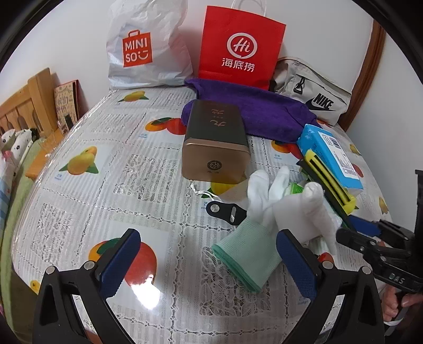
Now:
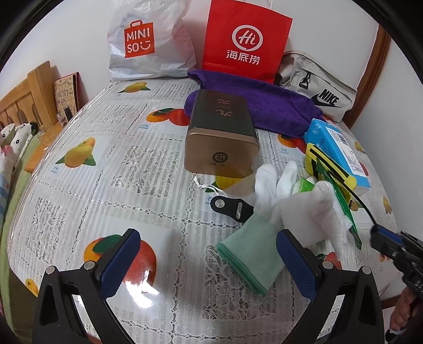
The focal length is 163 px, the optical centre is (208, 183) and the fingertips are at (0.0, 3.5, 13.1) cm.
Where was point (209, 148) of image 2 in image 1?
[204, 157]
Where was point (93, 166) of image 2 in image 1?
[96, 174]
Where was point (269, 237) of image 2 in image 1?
[262, 238]
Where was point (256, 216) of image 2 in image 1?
[248, 220]
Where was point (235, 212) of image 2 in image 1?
[229, 216]
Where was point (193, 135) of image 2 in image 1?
[189, 145]
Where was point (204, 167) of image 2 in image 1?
[200, 175]
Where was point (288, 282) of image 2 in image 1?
[281, 281]
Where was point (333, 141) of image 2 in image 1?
[325, 146]
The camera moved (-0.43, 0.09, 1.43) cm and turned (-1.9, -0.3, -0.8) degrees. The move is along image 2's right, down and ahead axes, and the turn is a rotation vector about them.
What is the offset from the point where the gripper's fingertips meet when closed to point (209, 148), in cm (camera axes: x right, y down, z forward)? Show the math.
Same point in image 1: (204, 157)
Lens distortion: small
With the camera's turn undone = (204, 157) rotated by (1.9, 0.3, 0.8) degrees = (205, 151)
Disparity in x = 205 - 209 = -4 px, too small to triangulate
Depth by eye ≈ 17.3 cm
Right of the camera ≈ 0.1 cm
Down from the camera ≈ -3.9 cm
Offset = (right, down, depth) - fingertips = (0.1, -3.9, 17.3) - (0.0, 3.5, 13.1) = (0.1, -7.4, 4.2) cm
Between the fingers? no
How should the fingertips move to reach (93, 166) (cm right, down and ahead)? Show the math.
Same point in image 1: (96, 174)
Lens distortion: too large to triangulate
Depth by eye ≈ 18.6 cm
Right of the camera ≈ -16.1 cm
Down from the camera ≈ -2.5 cm
Offset = (right, down, depth) - fingertips = (-16.1, -2.5, 18.6) - (0.0, 3.5, 13.1) = (-16.1, -6.0, 5.5) cm
Between the fingers? no
